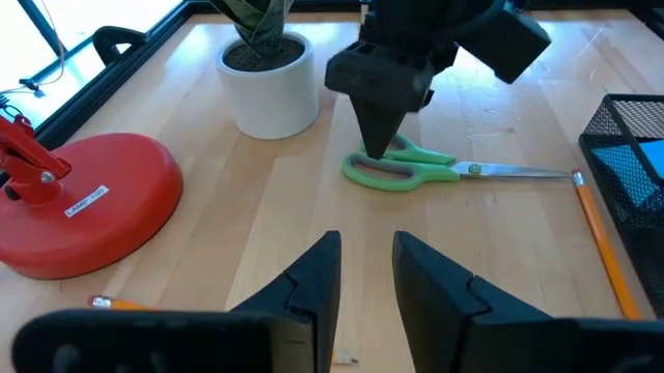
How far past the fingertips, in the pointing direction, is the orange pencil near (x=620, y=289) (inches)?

Looks like 3.7 inches.

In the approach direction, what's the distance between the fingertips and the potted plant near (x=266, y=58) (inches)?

Approx. 9.9 inches.

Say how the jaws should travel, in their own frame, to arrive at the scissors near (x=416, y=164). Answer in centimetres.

It's 6.3 centimetres to the right, 2.7 centimetres down and 20.0 centimetres forward.

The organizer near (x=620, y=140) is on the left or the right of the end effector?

From what I can see, right.

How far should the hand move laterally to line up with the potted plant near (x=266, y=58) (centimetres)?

It's 7.8 centimetres to the left.

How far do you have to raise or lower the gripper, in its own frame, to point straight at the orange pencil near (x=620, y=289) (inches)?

You'd move 3.4 inches down.

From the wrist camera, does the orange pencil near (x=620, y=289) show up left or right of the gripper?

Right for the orange pencil near (x=620, y=289).

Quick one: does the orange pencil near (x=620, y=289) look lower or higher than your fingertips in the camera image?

In the camera image, the orange pencil near (x=620, y=289) appears lower than the fingertips.

